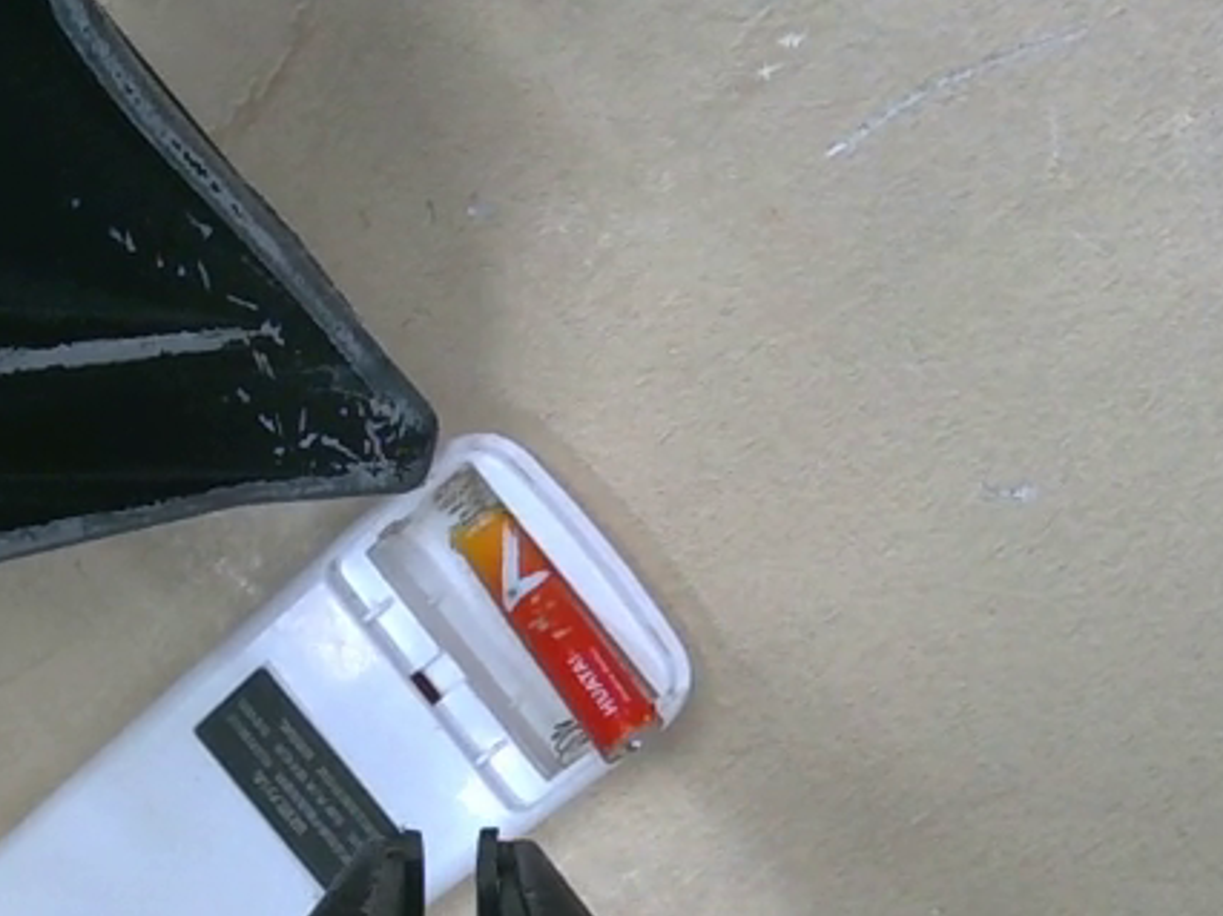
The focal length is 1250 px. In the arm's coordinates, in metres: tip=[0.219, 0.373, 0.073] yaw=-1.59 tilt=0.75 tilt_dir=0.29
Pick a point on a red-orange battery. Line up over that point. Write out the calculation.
Red-orange battery: at (567, 641)
Going straight down, the gripper lands at: (528, 770)
Offset right in the image ≈ 0.006 m
Offset up in the image ≈ 0.020 m
Image right, in the arm's axes = (cos(yaw), sin(yaw)) = (cos(-1.59), sin(-1.59)) = (-0.019, -1.000)
Image up, in the arm's axes = (-sin(yaw), cos(yaw)) = (1.000, -0.019)
Move = offset right × image right + offset up × image up = 0.006 × (-0.019, -1.000) + 0.020 × (1.000, -0.019) = (0.020, -0.006) m
Target = tip + move = (0.219, 0.373) + (0.020, -0.006) = (0.239, 0.367) m
Distance to move = √(0.020² + (-0.006)²) = 0.021 m
Lined up to begin with (within 0.02 m)? 0.021 ≥ 0.02, so no
